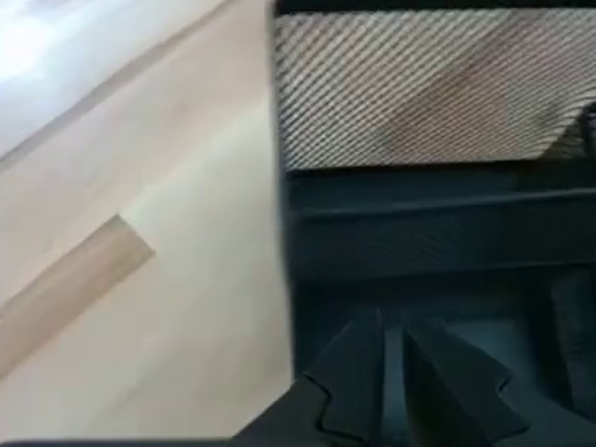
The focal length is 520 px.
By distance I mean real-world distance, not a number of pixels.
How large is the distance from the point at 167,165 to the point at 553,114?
167mm

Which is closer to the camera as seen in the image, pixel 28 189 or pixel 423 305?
pixel 423 305

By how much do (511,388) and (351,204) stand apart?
148 mm

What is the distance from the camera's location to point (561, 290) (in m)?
0.190

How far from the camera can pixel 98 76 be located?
0.766ft

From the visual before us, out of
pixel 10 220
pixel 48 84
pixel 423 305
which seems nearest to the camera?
pixel 423 305

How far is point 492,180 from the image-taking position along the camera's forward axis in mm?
216

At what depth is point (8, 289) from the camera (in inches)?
7.91

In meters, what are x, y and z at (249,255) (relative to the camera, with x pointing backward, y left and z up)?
(-0.204, 0.018, -0.013)

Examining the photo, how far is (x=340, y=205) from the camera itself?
0.211 m

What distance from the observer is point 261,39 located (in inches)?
9.43

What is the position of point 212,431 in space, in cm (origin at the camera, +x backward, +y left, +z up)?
(-18.2, 3.0, -7.3)

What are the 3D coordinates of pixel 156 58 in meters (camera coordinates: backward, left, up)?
(-0.236, 0.061, 0.072)

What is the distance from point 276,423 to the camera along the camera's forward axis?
6.1 centimetres

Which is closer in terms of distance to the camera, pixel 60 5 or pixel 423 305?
pixel 423 305

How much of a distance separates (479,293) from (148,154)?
144 mm

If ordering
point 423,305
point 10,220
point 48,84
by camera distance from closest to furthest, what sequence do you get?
point 423,305, point 10,220, point 48,84

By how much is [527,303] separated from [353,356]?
13.8 cm

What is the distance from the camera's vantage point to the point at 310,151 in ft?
0.706

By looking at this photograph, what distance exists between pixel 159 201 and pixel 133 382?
0.229 feet

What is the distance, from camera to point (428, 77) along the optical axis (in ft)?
0.725

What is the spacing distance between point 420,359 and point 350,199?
134 mm

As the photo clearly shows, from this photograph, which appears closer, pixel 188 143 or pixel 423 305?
pixel 423 305
